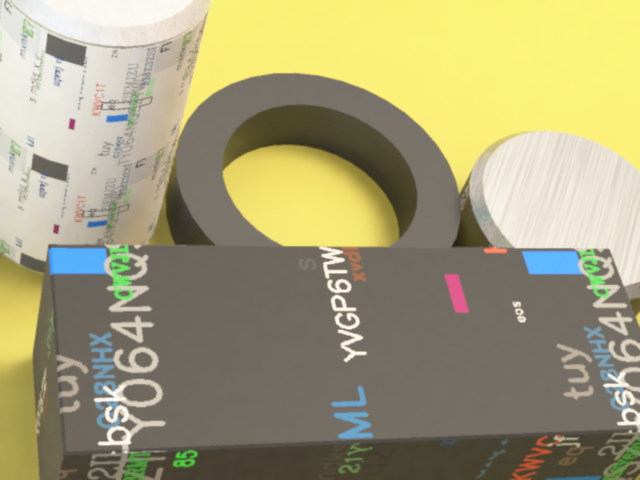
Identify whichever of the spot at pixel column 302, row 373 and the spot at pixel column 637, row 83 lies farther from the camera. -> The spot at pixel column 637, row 83
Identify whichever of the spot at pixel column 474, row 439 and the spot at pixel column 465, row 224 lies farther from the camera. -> The spot at pixel column 465, row 224
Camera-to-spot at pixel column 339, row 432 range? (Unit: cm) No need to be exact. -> 38 cm
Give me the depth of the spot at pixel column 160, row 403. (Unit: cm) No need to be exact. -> 37 cm
